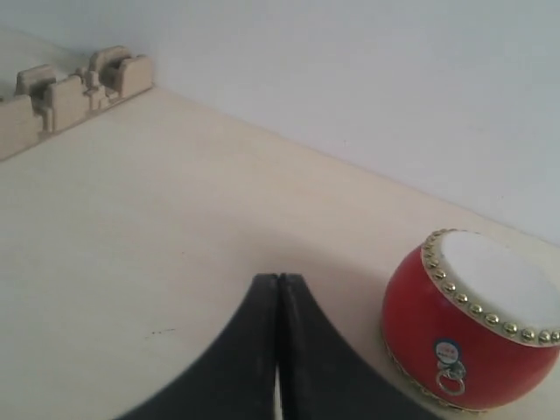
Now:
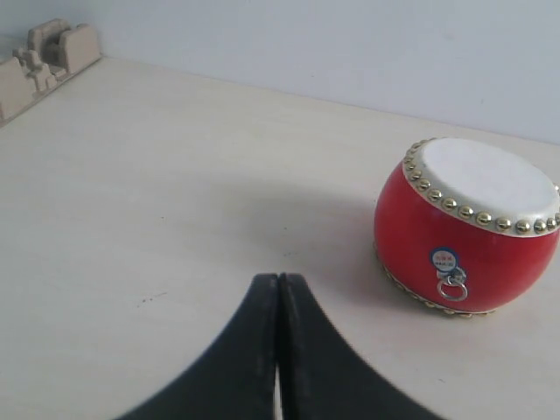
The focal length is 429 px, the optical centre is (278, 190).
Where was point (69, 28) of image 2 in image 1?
[130, 56]
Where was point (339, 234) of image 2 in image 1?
[347, 302]
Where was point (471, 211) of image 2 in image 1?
[480, 310]
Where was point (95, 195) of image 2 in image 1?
[125, 219]
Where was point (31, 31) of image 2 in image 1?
[96, 53]
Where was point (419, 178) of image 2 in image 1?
[436, 266]
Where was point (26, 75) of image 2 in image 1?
[83, 93]
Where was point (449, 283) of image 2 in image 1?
[448, 375]
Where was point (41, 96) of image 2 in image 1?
[92, 115]
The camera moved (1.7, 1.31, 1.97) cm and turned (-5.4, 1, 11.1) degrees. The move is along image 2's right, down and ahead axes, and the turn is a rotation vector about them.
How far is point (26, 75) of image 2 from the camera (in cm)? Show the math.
Match in image 1: (83, 93)
Lens distortion: small
Without the rotation = (83, 93) rotated by (5.4, -1, -11.1) degrees = (50, 91)
Shift in x = 50 - 26 = 24 px
Pixels from centre = 50 - 278 = -228 px
Depth = (focal length * move right - pixels from centre * move ahead) / shift = (429 * 1.7 - (-228) * 1.97) / 24 = (729.3 - (-449.16)) / 24 = 1178.46 / 24 = 49.1 cm
